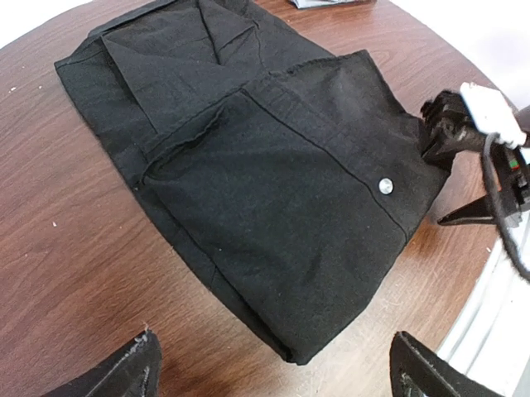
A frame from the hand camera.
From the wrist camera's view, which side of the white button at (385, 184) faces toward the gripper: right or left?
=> left
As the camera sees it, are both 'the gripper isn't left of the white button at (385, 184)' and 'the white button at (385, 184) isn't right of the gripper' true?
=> no
